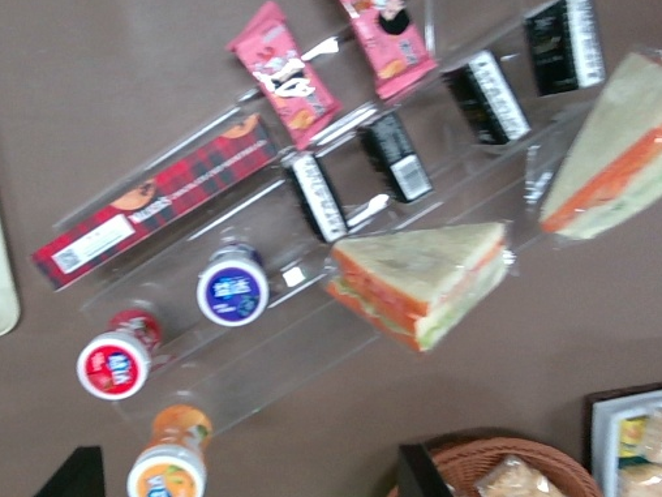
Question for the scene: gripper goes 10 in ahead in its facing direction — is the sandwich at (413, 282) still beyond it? No.
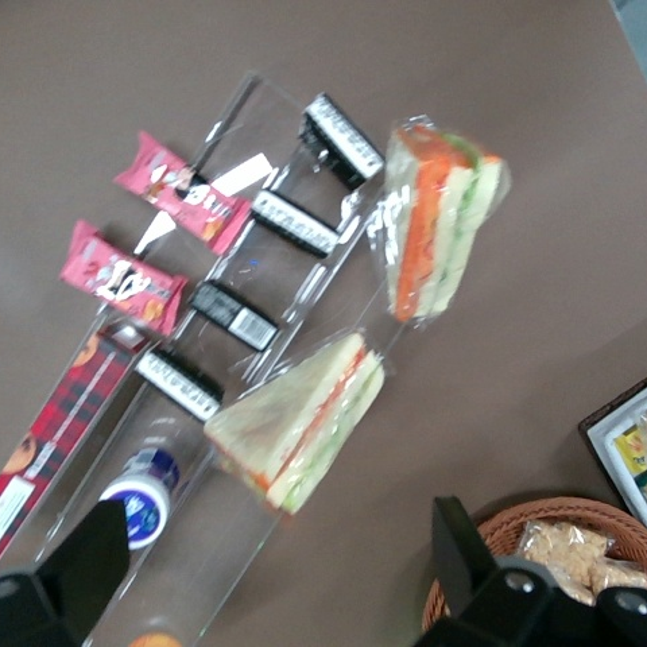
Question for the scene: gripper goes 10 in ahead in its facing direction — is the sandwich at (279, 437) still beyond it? No.
